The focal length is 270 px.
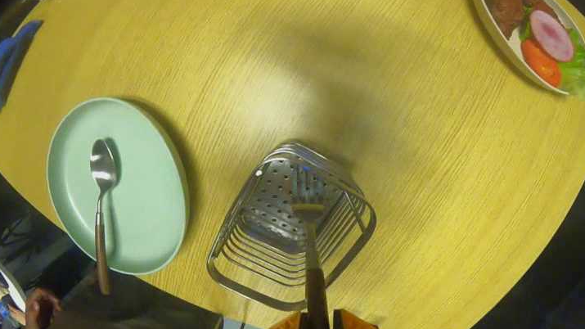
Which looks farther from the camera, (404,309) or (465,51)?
(404,309)

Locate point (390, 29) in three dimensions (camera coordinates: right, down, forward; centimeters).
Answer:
(8.2, -14.8, 20.5)

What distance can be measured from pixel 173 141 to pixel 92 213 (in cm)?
15.6

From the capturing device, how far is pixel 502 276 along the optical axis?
0.777ft

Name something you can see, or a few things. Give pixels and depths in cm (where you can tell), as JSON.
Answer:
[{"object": "green plate", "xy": [152, 184], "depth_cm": 24.6}, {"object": "fork", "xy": [312, 249]}, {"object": "spoon", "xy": [101, 208], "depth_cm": 23.9}, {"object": "wire cutlery holder", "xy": [290, 225]}]

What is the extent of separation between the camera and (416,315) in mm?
260

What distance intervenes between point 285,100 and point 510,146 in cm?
23.0

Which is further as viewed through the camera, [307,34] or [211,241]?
[211,241]

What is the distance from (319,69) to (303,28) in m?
0.05

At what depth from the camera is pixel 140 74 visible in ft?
0.76

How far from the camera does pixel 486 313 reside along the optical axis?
0.819 ft

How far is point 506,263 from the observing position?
233 mm

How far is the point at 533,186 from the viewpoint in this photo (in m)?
0.21

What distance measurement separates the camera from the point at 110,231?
26.1 cm

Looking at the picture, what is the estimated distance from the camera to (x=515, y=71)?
19.4cm

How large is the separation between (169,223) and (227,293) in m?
0.12

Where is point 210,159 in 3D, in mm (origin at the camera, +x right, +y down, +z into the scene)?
(-76, -7, 244)
